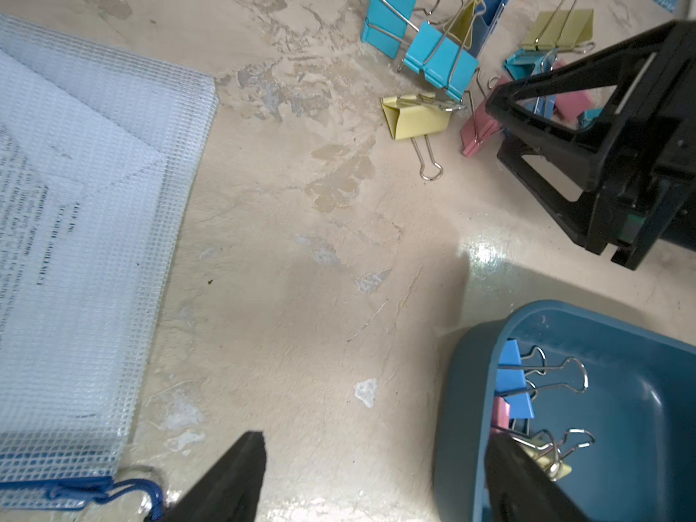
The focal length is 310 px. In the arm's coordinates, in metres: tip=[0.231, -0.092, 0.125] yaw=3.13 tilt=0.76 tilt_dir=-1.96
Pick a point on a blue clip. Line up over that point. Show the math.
Blue clip: at (450, 65)
Where the gripper would land: (321, 393)
Error right in the image ≈ 0.075 m
Error up in the image ≈ 0.210 m
Image right, in the arm's axes = (cos(yaw), sin(yaw)) = (cos(3.13), sin(3.13)) = (-1.000, 0.012)
Image up, in the arm's axes = (-sin(yaw), cos(yaw)) = (-0.012, -1.000)
Move = error right * image right + error up * image up = 0.075 * (-1.000, 0.012) + 0.210 * (-0.012, -1.000) = (-0.078, -0.209) m
Target = tip + move = (0.231, -0.092) + (-0.078, -0.209) = (0.153, -0.301) m
Distance to move = sqrt((-0.078)^2 + (-0.209)^2) = 0.223 m
Lined up already (within 0.02 m)? 0.223 >= 0.02, so no
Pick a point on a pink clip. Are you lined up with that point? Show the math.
Pink clip: at (469, 141)
Where the gripper would land: (321, 393)
Error right in the image ≈ 0.112 m
Error up in the image ≈ 0.182 m
Image right, in the arm's axes = (cos(yaw), sin(yaw)) = (cos(3.13), sin(3.13)) = (-1.000, 0.012)
Image up, in the arm's axes = (-sin(yaw), cos(yaw)) = (-0.012, -1.000)
Move = error right * image right + error up * image up = 0.112 * (-1.000, 0.012) + 0.182 * (-0.012, -1.000) = (-0.114, -0.181) m
Target = tip + move = (0.231, -0.092) + (-0.114, -0.181) = (0.117, -0.273) m
Distance to move = sqrt((-0.114)^2 + (-0.181)^2) = 0.214 m
Lined up (within 0.02 m)? 0.214 >= 0.02, so no
